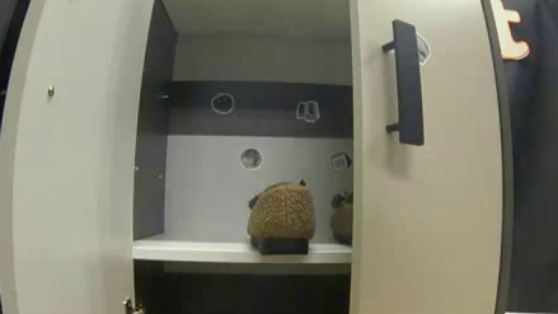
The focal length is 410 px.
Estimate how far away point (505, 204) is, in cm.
47.5
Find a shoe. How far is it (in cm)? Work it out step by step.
Location: (279, 209)
Edge pixels: (249, 217), (313, 217)
Span in the image = 313 − 249 = 64 px
True span ≈ 7.2 cm
Distance from the camera = focal length × true span / span in the image = 410 × 7.2 / 64 = 46.1 cm
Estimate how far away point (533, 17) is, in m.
1.05
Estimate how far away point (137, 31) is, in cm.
45.5
